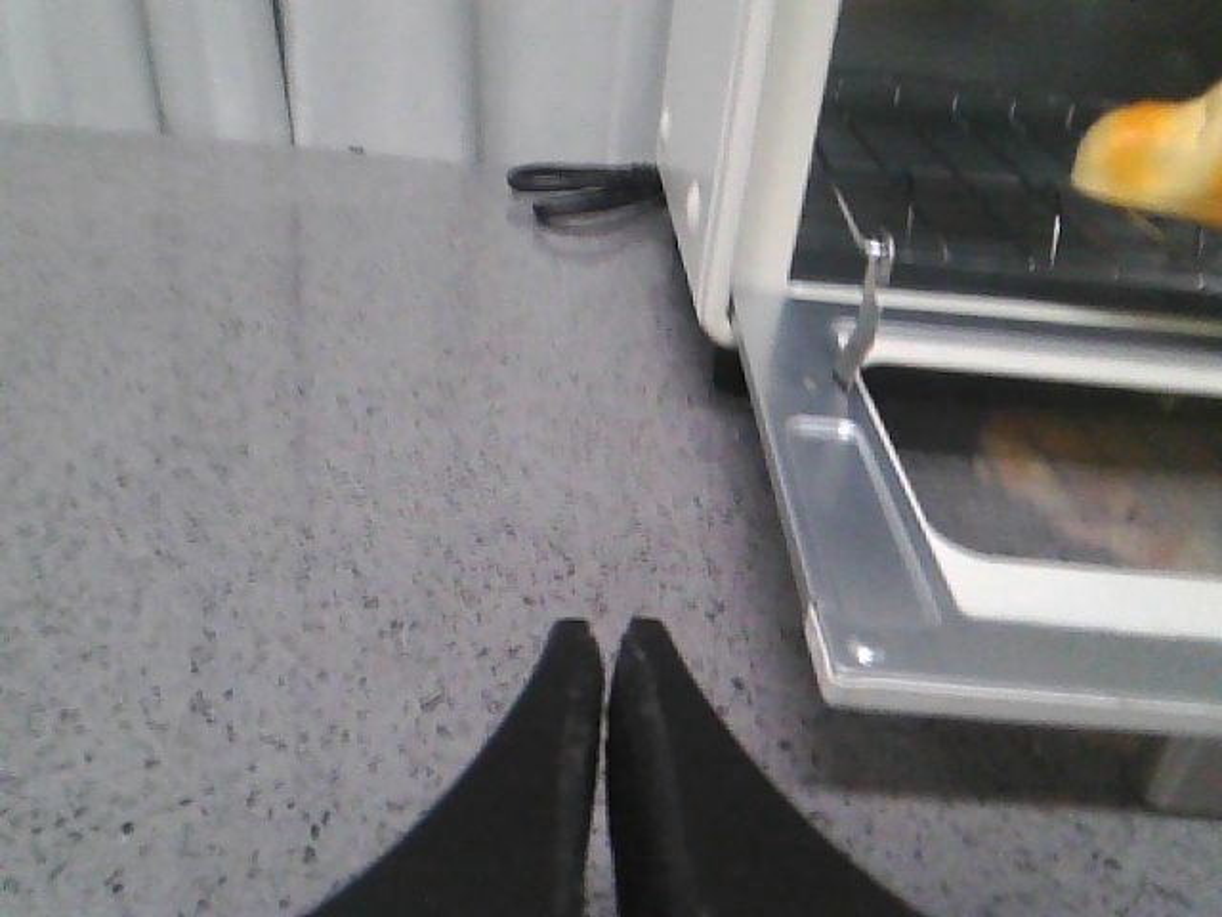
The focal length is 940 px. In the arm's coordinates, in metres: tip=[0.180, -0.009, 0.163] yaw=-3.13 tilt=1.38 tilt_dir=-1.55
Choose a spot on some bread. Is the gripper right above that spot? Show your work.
Bread: pixel (1152, 153)
Where the gripper would land: below the image
Offset right in the image ≈ 0.157 m
Offset up in the image ≈ 0.193 m
Image right, in the arm's axes = (cos(yaw), sin(yaw)) = (cos(-3.13), sin(-3.13)) = (-1.000, -0.012)
Image up, in the arm's axes = (-sin(yaw), cos(yaw)) = (0.012, -1.000)
Move = offset right · image right + offset up · image up = 0.157 · (-1.000, -0.012) + 0.193 · (0.012, -1.000) = (-0.155, -0.195) m
New position = tip + move = (0.180, -0.009) + (-0.155, -0.195) = (0.025, -0.204) m
Distance to move = √((-0.155)² + (-0.195)²) = 0.249 m
Lined up (within 0.02 m)? 0.249 ≥ 0.02, so no
